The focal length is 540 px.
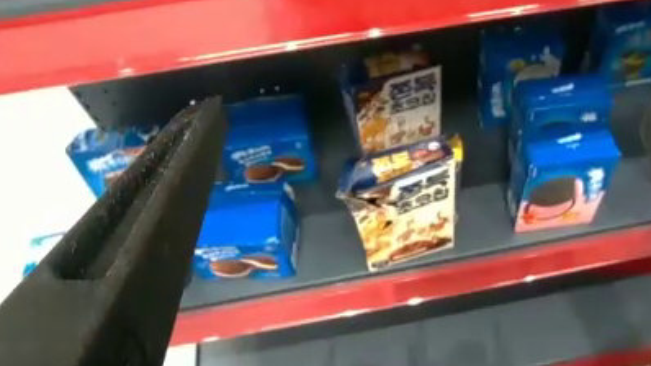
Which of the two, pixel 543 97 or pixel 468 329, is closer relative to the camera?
pixel 543 97

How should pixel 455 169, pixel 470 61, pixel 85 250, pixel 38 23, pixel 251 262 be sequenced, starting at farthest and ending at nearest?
pixel 470 61 → pixel 251 262 → pixel 455 169 → pixel 38 23 → pixel 85 250

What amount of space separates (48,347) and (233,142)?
58.7 centimetres

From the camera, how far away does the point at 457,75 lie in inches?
28.90

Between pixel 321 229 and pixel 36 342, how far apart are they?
0.584m

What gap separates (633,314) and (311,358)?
0.594 m

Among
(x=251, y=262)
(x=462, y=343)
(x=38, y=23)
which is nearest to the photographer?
(x=38, y=23)

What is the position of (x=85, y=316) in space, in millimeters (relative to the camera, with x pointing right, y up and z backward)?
(-32, -18, -78)

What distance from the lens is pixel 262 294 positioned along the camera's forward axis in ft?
2.043

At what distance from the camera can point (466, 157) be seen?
0.684 m

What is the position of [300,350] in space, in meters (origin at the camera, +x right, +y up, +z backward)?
(-0.040, -0.302, -1.001)

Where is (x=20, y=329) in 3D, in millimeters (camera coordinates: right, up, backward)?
(-40, -19, -78)

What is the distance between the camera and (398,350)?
0.971 metres

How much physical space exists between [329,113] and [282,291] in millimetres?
256

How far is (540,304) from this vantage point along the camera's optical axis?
3.163 feet

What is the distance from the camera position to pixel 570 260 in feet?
2.022

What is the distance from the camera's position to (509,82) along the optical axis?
65.5cm

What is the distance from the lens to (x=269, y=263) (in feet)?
1.989

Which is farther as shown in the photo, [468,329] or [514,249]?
[468,329]

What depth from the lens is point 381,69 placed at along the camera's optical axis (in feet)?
1.926

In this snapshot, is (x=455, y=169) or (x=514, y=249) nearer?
(x=455, y=169)

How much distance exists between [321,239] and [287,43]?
1.245 ft

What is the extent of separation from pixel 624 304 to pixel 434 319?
13.89 inches
